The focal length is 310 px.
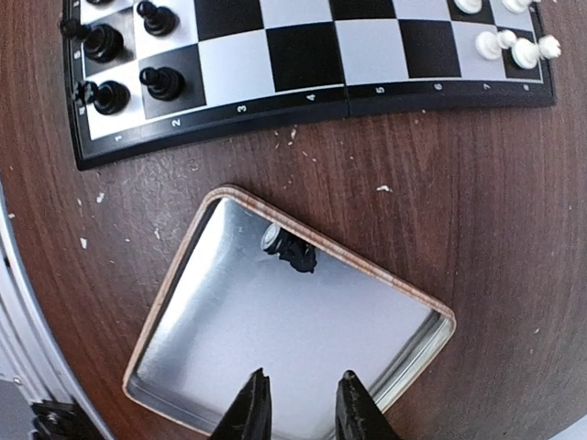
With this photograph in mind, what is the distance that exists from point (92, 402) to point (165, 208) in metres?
0.195

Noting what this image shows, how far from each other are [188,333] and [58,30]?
0.208 meters

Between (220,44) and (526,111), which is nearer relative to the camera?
(220,44)

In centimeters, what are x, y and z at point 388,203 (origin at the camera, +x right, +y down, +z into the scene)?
(4.9, -0.7, 16.5)

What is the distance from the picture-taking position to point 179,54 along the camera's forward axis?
12.5 cm

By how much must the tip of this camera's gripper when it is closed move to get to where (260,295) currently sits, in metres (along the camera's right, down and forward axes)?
(-0.023, -0.010, 0.080)

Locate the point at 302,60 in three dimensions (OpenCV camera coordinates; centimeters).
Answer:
(0.2, -7.1, 13.0)

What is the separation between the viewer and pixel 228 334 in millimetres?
177

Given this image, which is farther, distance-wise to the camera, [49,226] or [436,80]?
[49,226]

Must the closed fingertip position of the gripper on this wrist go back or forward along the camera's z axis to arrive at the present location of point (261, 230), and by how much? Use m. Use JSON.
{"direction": "forward", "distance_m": 0.070}

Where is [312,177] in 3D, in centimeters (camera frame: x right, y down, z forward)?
(0.7, -2.1, 15.9)

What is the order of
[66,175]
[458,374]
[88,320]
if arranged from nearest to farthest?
[66,175] < [88,320] < [458,374]

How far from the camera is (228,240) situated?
0.532 feet

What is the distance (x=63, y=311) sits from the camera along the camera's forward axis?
0.170 metres

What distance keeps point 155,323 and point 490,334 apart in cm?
23.5

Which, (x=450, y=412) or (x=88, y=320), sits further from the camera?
(x=450, y=412)

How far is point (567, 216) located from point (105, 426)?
0.424 meters

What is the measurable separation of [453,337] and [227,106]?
0.204 metres

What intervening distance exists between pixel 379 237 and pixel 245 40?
0.123 m

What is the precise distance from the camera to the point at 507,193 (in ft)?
0.550

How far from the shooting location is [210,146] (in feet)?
0.499

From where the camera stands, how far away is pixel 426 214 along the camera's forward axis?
0.167 m

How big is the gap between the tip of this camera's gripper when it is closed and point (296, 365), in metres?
0.102

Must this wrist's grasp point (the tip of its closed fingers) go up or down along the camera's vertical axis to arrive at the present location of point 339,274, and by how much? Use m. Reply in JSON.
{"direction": "up", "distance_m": 0.023}

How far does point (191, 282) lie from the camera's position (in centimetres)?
16.7

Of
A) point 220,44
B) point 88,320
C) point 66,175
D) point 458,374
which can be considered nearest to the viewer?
point 220,44

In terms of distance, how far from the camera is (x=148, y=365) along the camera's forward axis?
18.1 centimetres
